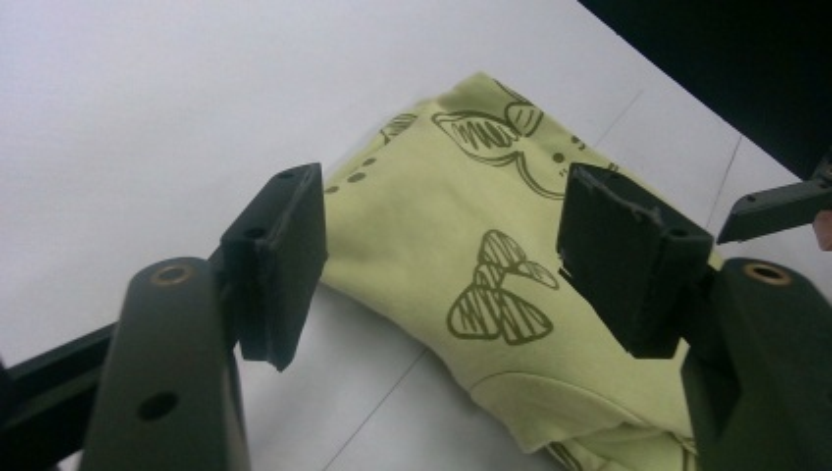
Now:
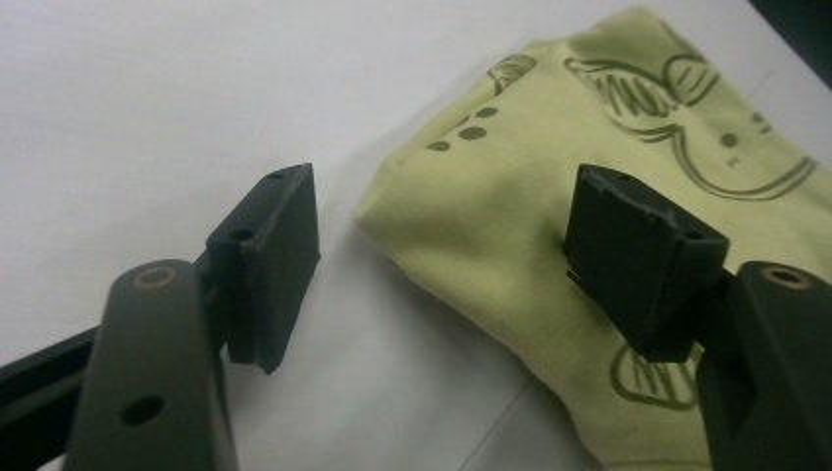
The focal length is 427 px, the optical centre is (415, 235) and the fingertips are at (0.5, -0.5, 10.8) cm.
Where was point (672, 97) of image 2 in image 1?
[514, 131]
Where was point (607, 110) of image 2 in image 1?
[466, 147]
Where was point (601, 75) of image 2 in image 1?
[463, 122]
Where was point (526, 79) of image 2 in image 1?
[406, 132]
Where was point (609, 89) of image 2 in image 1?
[469, 131]
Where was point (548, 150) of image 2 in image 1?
[417, 182]
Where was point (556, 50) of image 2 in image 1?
[429, 107]
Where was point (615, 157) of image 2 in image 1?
[473, 181]
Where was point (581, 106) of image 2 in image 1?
[441, 149]
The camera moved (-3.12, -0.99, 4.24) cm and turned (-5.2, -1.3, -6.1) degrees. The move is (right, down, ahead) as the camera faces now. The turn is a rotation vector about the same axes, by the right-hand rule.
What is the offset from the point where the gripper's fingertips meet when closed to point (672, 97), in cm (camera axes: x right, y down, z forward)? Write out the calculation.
Match in image 1: (514, 131)
Lens distortion: small
With the camera's turn undone = (514, 131) rotated by (5.2, 1.3, 6.1) degrees = (540, 100)
Shift in x = 540 - 672 = -132 px
Pixels from centre = 540 - 415 = 125 px
Depth = (focal length * move right - pixels from centre * move ahead) / shift = (427 * (-3.12) - 125 * 4.24) / (-132) = (-1332.24 - 530) / (-132) = -1862.24 / (-132) = 14.1 cm
Right of the camera = (x - centre x) * depth / focal length = (672 - 415) * 14.1 / 427 = 8.5 cm
Down from the camera = (y - centre y) * depth / focal length = (97 - 235) * 14.1 / 427 = -4.6 cm
From the fingertips = (right, down, depth) - fingertips = (8.5, -4.6, 14.1) - (0.5, -0.5, 10.8) = (8.0, -4.1, 3.3) cm
Between the fingers? no
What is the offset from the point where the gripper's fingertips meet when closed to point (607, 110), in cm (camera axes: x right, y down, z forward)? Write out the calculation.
Match in image 1: (466, 147)
Lens distortion: small
With the camera's turn undone = (466, 147) rotated by (5.2, 1.3, 6.1) degrees = (489, 112)
Shift in x = 489 - 607 = -118 px
Pixels from centre = 489 - 415 = 74 px
Depth = (focal length * move right - pixels from centre * move ahead) / shift = (427 * (-3.12) - 74 * 4.24) / (-118) = (-1332.24 - 313.76) / (-118) = -1646 / (-118) = 13.9 cm
Right of the camera = (x - centre x) * depth / focal length = (607 - 415) * 13.9 / 427 = 6.3 cm
Down from the camera = (y - centre y) * depth / focal length = (110 - 235) * 13.9 / 427 = -4.1 cm
From the fingertips = (right, down, depth) - fingertips = (6.3, -4.1, 13.9) - (0.5, -0.5, 10.8) = (5.8, -3.6, 3.1) cm
Between the fingers? no
